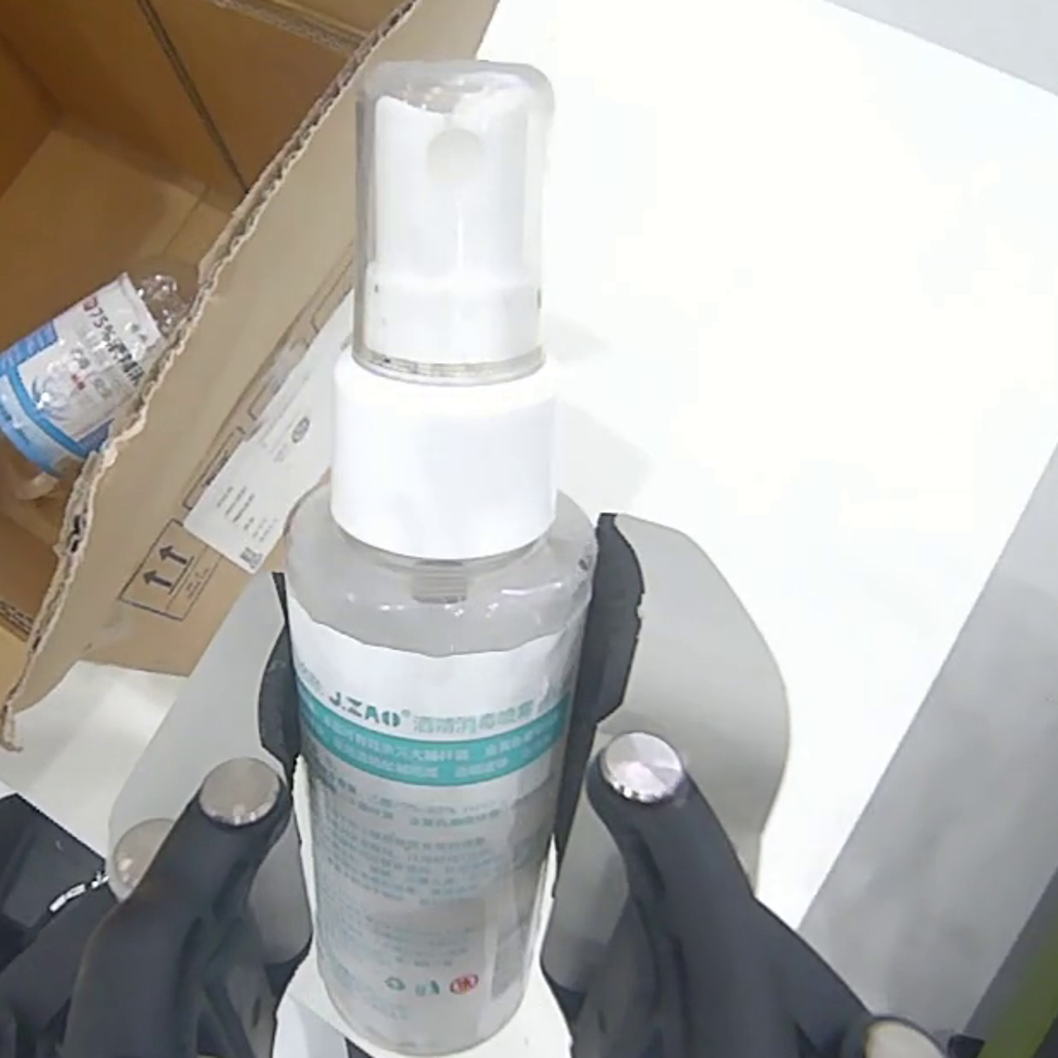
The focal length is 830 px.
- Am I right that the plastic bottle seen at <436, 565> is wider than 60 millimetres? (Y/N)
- N
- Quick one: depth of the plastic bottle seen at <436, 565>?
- 93 millimetres
